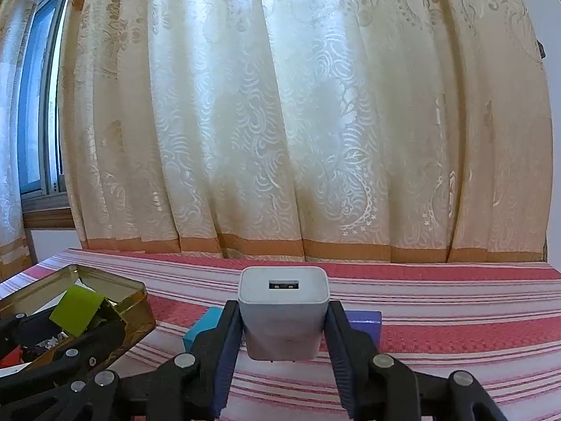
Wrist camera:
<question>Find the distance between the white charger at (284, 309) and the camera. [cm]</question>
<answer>10.7 centimetres</answer>
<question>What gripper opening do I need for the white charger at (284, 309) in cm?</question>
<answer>3.4 centimetres</answer>
